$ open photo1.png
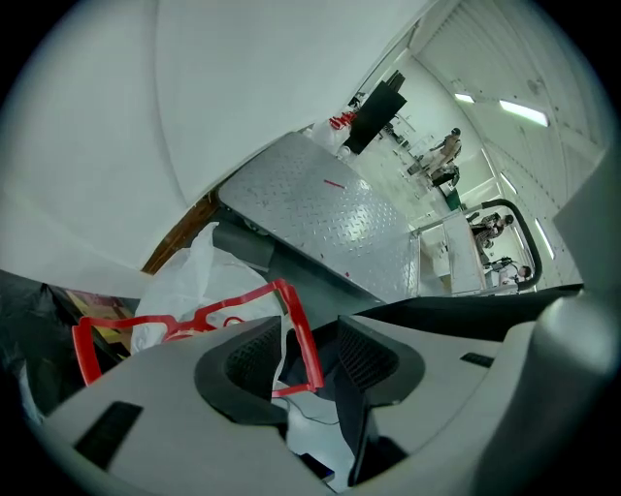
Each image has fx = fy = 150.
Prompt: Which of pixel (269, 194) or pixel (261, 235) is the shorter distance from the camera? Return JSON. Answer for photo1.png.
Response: {"estimate": "pixel (269, 194)"}

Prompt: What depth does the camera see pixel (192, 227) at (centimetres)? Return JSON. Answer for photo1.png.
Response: {"estimate_cm": 47.0}

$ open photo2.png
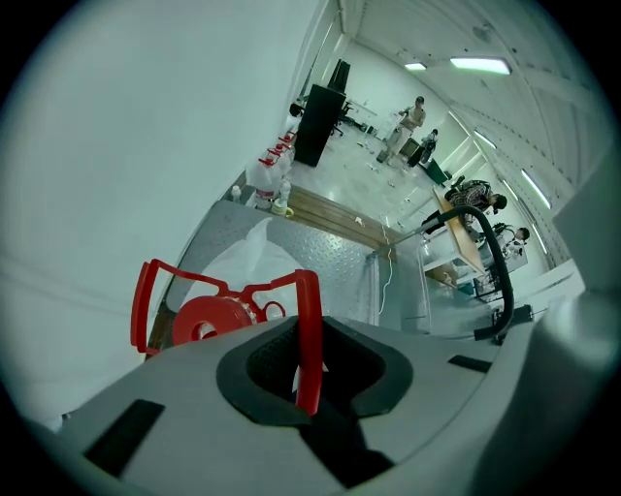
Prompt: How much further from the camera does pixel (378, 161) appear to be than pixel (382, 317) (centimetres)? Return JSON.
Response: {"estimate_cm": 217.3}

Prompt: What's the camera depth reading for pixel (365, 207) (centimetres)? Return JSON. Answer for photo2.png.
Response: {"estimate_cm": 199.3}

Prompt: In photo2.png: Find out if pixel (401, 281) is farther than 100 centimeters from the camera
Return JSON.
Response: {"estimate": false}

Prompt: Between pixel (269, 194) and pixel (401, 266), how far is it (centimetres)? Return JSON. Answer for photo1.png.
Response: {"estimate_cm": 75.8}

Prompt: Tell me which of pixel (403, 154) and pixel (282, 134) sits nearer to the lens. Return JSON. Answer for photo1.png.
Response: {"estimate": "pixel (282, 134)"}

